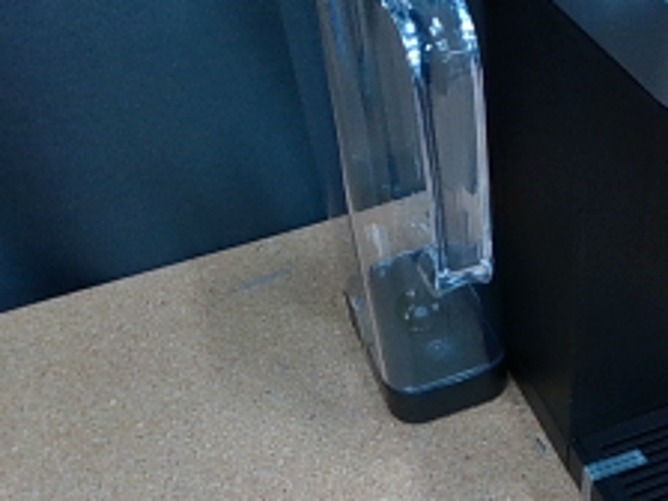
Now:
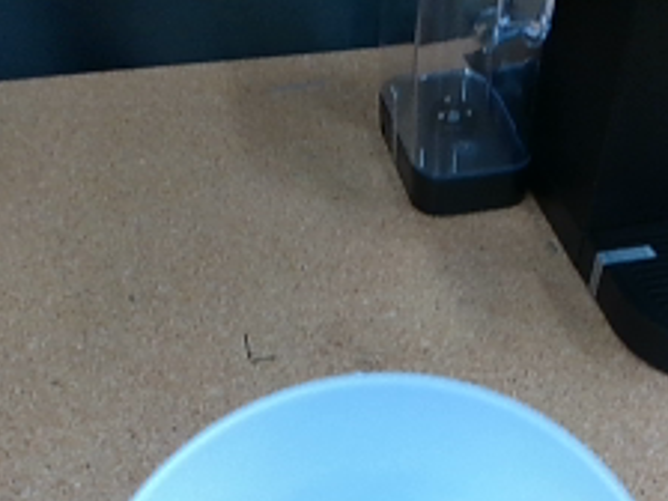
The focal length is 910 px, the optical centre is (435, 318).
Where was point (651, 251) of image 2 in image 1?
[641, 456]
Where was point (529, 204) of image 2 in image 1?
[511, 391]
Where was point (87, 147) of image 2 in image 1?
[58, 393]
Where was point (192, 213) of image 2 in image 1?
[167, 460]
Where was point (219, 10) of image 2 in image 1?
[174, 214]
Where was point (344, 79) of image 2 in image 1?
[310, 261]
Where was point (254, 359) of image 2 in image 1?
out of view
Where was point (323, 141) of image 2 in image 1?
[294, 345]
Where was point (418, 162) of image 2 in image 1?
[389, 379]
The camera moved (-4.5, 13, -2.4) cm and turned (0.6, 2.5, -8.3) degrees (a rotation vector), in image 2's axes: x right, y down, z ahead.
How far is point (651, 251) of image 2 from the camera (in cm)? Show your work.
Same point in image 1: (641, 456)
Lens distortion: small
Without the rotation = (641, 456) rotated by (-0.6, -2.5, 8.3) degrees = (578, 490)
Parallax in y = 490 - 251 = 239 px
Pixels from centre = 490 - 318 = 172 px
Depth = (focal length × move down - pixels from centre × move ahead) / parallax = (910 × 13 - 172 × (-2.4)) / 239 = (11830 - (-412.8)) / 239 = 12242.8 / 239 = 51.2 cm
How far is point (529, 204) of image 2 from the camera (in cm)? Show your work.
Same point in image 1: (511, 391)
Lens distortion: small
Without the rotation = (511, 391) rotated by (-0.6, -2.5, 8.3) degrees = (459, 408)
Parallax in y = 408 - 204 = 204 px
Pixels from centre = 408 - 318 = 90 px
Depth = (focal length × move down - pixels from centre × move ahead) / parallax = (910 × 13 - 90 × (-2.4)) / 204 = (11830 - (-216)) / 204 = 12046 / 204 = 59.0 cm
